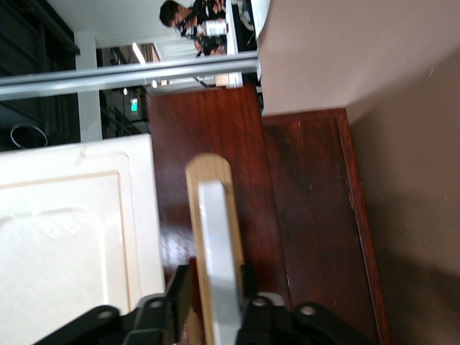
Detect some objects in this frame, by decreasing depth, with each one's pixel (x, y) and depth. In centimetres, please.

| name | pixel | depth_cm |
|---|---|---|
| metal bar | [111, 77] | 76.8 |
| white panel door | [79, 225] | 28.0 |
| dark wooden cabinet | [305, 230] | 27.9 |

